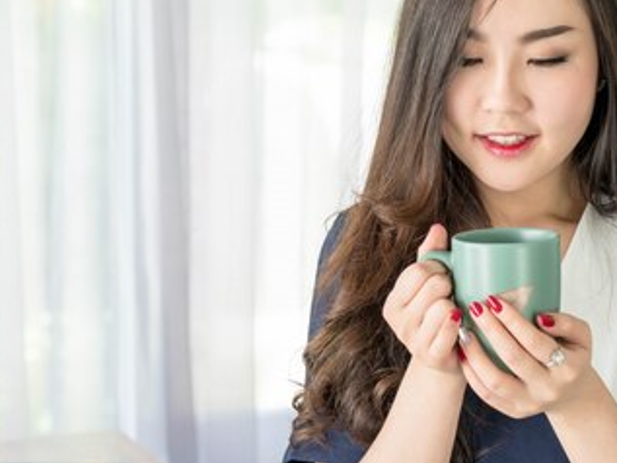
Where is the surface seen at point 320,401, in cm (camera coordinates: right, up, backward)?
(1, -15, -133)

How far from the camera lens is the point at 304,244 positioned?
2.58 m

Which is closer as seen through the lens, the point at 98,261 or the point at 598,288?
the point at 598,288

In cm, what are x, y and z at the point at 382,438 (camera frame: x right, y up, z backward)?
(6, -17, -125)

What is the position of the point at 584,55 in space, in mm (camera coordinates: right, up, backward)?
(225, 143, -1260)

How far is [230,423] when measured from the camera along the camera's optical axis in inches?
100

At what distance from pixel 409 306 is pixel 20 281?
4.31ft

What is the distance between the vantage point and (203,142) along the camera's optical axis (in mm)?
2464

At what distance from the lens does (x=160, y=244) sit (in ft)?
8.01

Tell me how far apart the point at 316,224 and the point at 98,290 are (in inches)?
15.2

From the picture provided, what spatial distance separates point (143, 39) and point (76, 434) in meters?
0.61

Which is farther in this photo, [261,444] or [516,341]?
[261,444]

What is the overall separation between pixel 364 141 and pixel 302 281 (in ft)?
0.84

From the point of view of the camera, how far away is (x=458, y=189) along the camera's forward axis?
1364 mm

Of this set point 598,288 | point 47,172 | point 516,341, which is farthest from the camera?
point 47,172

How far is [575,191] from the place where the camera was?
54.4 inches

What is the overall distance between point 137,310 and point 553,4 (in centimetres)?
133

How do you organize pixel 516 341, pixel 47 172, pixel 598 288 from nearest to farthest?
pixel 516 341, pixel 598 288, pixel 47 172

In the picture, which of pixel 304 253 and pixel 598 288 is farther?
pixel 304 253

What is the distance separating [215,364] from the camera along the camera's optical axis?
2537 millimetres

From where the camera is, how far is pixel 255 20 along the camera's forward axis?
2490 mm

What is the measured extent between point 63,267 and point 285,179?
40cm

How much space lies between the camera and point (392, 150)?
1.32 metres
